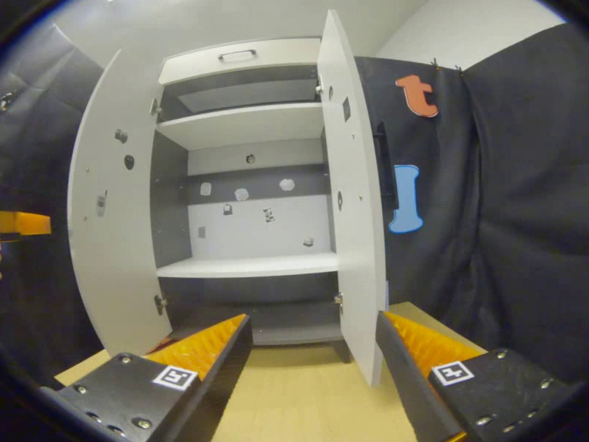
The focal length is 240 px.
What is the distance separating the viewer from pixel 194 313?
0.71m

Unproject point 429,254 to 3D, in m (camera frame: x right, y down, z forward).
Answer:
(0.570, 0.165, 0.880)

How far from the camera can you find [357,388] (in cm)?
42.7

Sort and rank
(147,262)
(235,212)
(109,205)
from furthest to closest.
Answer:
(235,212) > (147,262) > (109,205)

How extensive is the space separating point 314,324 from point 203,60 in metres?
0.91

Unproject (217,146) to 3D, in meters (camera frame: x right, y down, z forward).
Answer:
(-0.280, -0.300, 0.785)

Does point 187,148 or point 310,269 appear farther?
point 187,148

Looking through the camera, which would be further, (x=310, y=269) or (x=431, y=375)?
(x=310, y=269)

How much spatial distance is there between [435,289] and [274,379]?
2.651ft

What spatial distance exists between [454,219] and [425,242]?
0.18 m

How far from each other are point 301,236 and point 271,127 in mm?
416

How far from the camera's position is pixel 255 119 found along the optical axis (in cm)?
59.3

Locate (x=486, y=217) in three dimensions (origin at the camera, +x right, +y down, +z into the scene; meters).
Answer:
(0.842, -0.014, 0.794)

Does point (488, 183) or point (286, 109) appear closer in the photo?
point (286, 109)

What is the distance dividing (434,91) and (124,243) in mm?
1363

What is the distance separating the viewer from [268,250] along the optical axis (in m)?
0.80

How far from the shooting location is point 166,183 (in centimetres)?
62.9

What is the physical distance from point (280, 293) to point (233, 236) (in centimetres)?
28.9

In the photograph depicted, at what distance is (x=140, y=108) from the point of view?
42.7 centimetres

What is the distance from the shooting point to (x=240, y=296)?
82.2 centimetres

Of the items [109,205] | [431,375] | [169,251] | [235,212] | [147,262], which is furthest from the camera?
[235,212]

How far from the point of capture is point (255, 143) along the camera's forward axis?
0.79 m

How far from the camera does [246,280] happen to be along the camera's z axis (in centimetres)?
82.0
